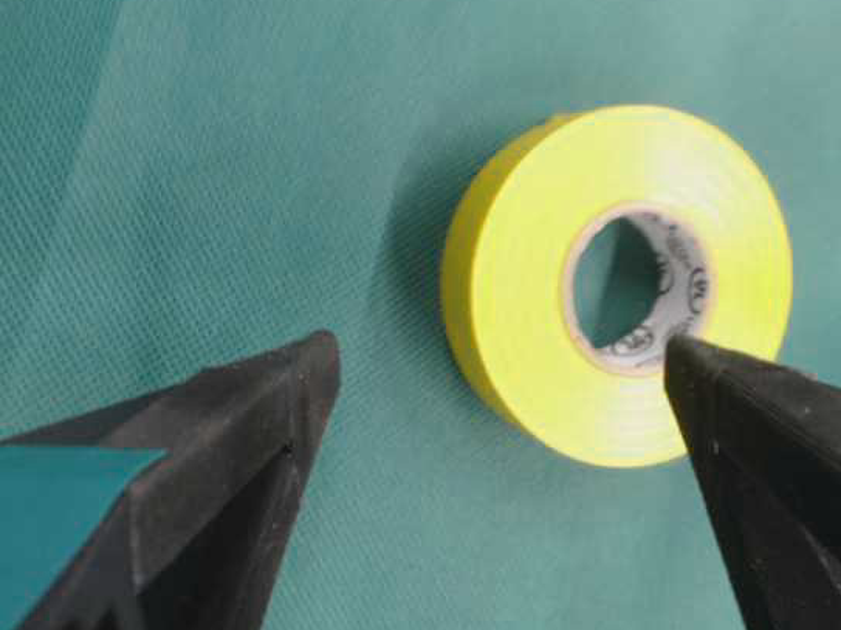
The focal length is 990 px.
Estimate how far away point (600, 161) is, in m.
0.204
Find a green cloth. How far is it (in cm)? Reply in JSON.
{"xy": [245, 138], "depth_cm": 19.3}
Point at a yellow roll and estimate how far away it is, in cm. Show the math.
Location: (655, 167)
Edges: (491, 407), (738, 146)
Span in pixels = sqrt((738 - 491)^2 + (407 - 146)^2) = 359 px
True span ≈ 7.9 cm
Distance from the camera = focal length * true span / span in pixels = 990 * 7.9 / 359 = 21.8 cm
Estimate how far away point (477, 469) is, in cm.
21.9
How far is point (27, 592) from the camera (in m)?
0.089
